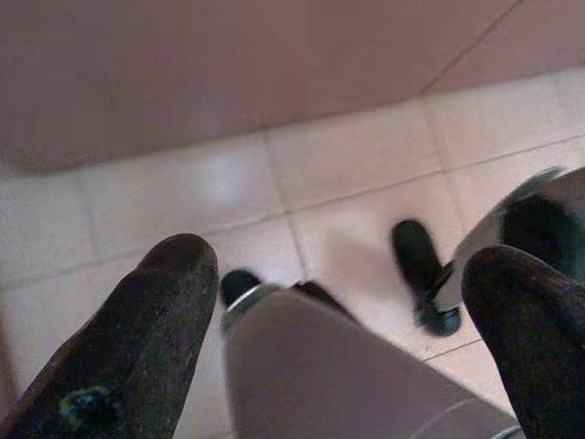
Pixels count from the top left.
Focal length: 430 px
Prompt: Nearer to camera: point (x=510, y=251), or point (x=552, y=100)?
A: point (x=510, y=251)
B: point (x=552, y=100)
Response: A

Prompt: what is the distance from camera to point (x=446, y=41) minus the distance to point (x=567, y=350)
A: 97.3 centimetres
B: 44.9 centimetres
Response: B

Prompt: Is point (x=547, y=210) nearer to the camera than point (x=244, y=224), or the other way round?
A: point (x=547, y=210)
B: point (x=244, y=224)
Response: A

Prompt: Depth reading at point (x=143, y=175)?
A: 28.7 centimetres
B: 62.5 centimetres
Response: B

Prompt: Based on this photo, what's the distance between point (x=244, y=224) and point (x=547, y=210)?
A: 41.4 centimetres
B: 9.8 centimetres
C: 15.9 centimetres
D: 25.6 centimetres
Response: A

